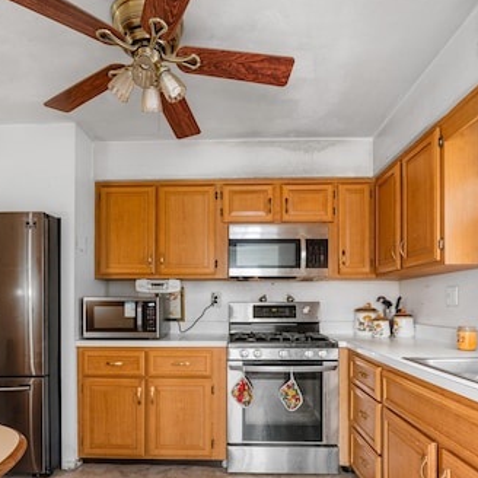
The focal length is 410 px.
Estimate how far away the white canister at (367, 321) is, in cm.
318.9
